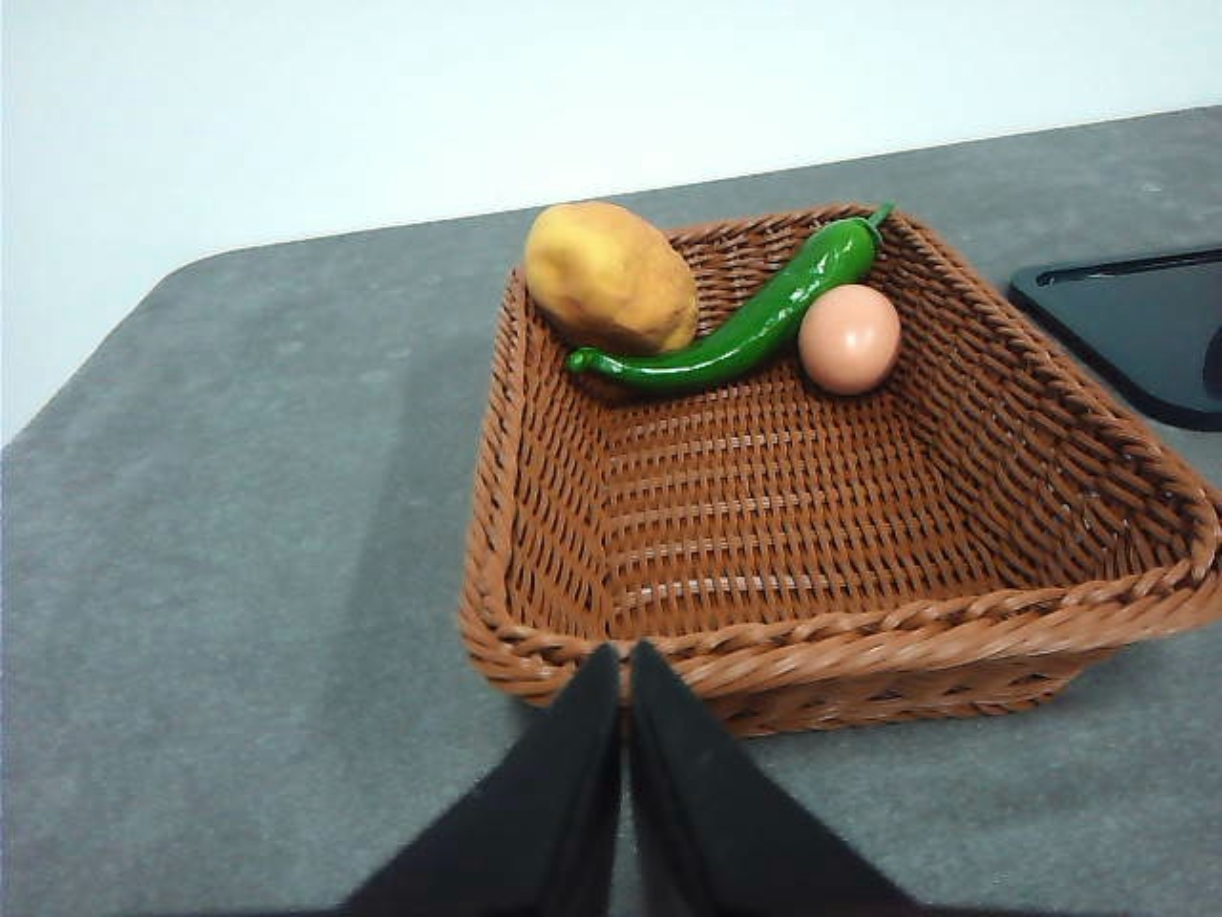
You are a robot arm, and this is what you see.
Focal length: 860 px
In a mirrored, selfie-style preview of this shot, which way from the green pepper seen at x=837, y=256 is the orange-yellow oval fruit seen at x=608, y=277: right or left?
Answer:
right
Splitting the picture with one vertical line so the orange-yellow oval fruit seen at x=608, y=277 and the egg seen at x=850, y=325 land on different sides, which side gets the orange-yellow oval fruit seen at x=608, y=277: right or left?
Answer:
left
Would turning the camera to the right make the green pepper seen at x=837, y=256 drift toward the edge of the frame?
Answer:
no
In a list sorted by increasing x-coordinate, would an object exactly at the image centre come before or after the egg seen at x=850, y=325?
Answer:
before
